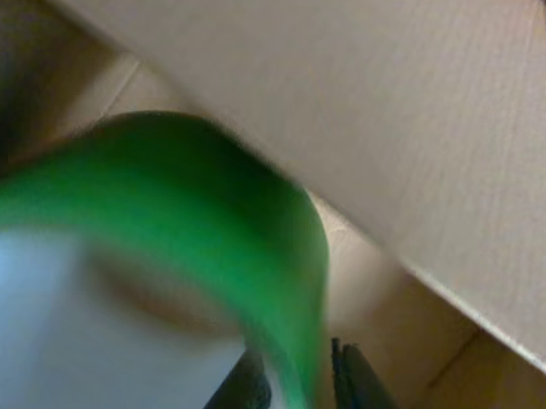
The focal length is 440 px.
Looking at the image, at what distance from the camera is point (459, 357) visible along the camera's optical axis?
0.633 feet

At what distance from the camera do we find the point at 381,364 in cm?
19.4

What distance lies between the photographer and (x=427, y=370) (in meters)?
0.20

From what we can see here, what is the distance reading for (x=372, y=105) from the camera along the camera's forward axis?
87 millimetres

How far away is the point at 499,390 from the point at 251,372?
0.13 metres

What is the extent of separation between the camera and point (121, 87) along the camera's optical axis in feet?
0.52

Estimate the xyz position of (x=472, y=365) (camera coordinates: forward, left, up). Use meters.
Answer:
(0.185, -0.088, -0.071)

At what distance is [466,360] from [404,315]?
0.04 meters

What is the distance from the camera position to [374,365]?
0.638 ft

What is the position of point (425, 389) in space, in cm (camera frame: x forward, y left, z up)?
(19.8, -7.2, -8.7)

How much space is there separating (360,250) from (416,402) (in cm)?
8.1

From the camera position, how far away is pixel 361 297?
0.19 meters

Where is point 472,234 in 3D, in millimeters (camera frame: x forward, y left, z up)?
(88, -42, -6)

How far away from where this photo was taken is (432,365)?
0.20m

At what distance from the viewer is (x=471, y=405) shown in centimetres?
17.1
